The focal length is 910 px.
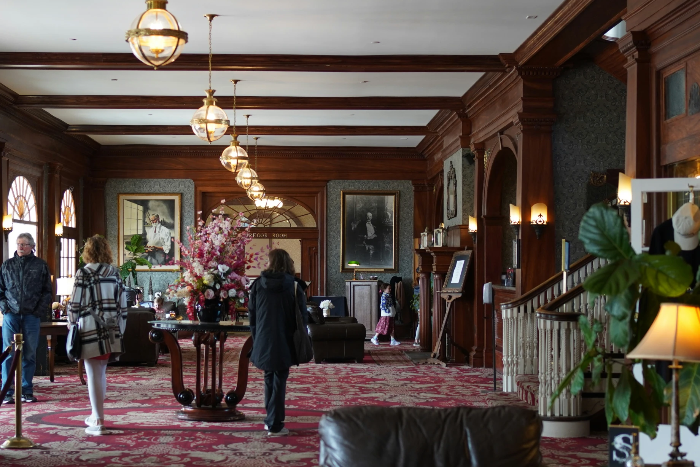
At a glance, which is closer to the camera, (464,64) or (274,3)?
(274,3)

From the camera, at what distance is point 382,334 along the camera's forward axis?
18555mm

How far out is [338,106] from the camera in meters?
13.7

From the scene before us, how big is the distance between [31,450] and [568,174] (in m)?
7.18

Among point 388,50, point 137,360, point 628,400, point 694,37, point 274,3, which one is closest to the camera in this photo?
point 628,400

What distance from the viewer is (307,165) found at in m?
19.5

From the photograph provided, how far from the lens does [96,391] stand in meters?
7.48

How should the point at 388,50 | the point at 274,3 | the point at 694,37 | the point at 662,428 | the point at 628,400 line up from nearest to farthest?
the point at 628,400
the point at 662,428
the point at 694,37
the point at 274,3
the point at 388,50

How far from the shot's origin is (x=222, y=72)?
1204cm

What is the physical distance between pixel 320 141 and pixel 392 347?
453 cm

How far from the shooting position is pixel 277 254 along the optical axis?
7592mm

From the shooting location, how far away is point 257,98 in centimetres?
1362

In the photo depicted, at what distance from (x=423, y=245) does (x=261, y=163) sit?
13.9 ft

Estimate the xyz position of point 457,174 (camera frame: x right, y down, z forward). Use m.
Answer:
(1.75, -0.96, 14.81)

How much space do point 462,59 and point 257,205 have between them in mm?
7126

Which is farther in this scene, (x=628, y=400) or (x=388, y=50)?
(x=388, y=50)

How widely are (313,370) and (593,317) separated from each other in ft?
18.4

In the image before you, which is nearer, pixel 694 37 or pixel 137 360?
pixel 694 37

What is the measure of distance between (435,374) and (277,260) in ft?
18.3

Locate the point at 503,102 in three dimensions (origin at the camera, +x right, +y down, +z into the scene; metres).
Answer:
(2.02, -1.72, 12.05)

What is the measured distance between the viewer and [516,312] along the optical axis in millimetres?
9842

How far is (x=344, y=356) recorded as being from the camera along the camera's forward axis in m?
14.2

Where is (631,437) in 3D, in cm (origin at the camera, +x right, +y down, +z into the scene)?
(141, 102, 456)
